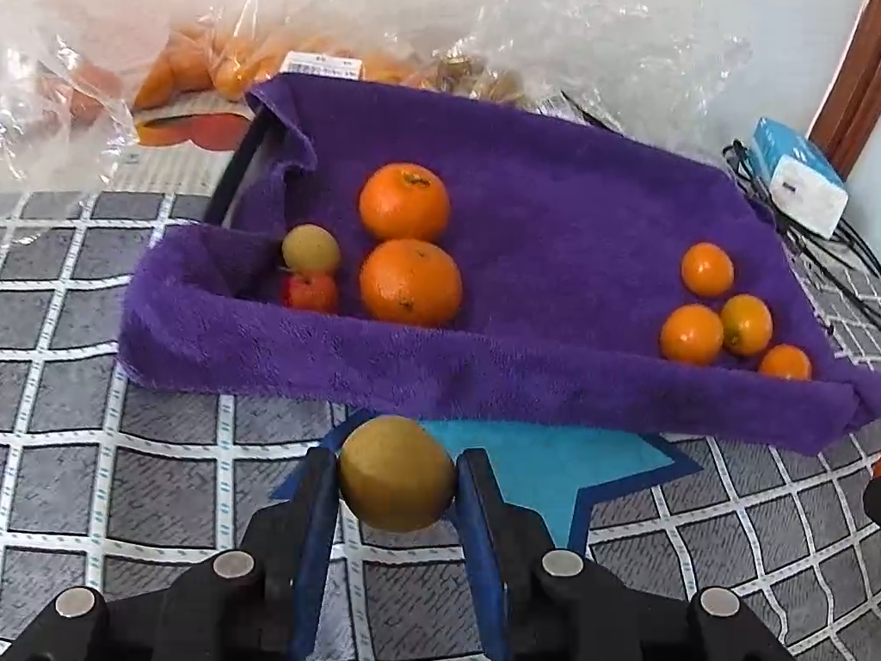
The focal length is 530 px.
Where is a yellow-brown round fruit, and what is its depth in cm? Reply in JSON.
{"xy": [394, 473], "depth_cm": 11.0}
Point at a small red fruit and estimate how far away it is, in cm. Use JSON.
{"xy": [310, 292], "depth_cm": 20.2}
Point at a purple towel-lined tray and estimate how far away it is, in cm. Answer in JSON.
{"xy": [559, 394], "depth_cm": 19.3}
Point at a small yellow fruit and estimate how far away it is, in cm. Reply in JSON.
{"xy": [310, 247], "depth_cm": 21.8}
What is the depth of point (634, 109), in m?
0.402
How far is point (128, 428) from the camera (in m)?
0.169
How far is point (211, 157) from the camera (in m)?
0.297
